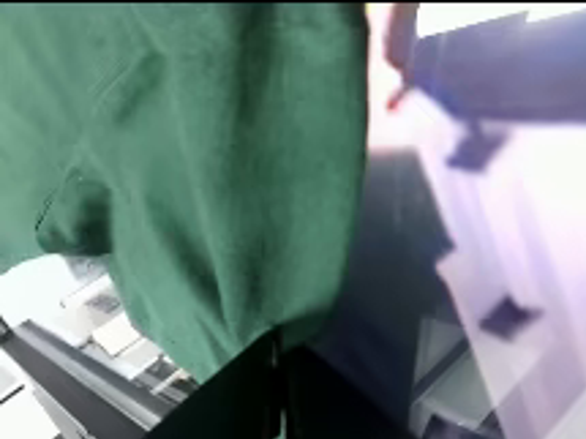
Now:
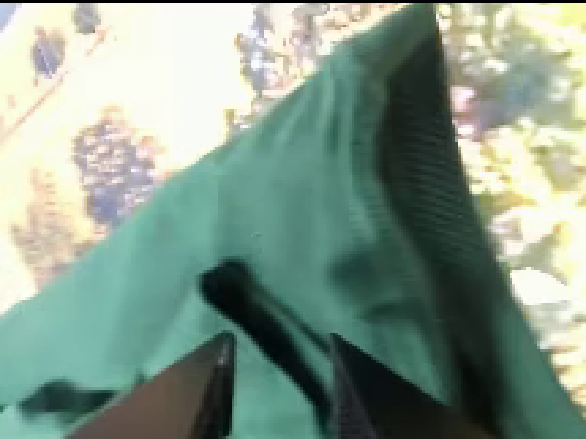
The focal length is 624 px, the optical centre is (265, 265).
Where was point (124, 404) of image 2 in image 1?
on the gripper
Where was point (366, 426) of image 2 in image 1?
on the gripper
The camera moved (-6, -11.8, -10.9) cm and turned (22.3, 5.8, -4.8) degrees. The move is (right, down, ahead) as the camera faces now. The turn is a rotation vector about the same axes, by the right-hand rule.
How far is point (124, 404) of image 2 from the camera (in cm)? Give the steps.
Match in image 1: it moves with the camera, so can't triangulate
Depth ≈ 13.9 cm
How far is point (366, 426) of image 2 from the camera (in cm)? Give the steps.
Match in image 1: it moves with the camera, so can't triangulate
Depth ≈ 14.7 cm
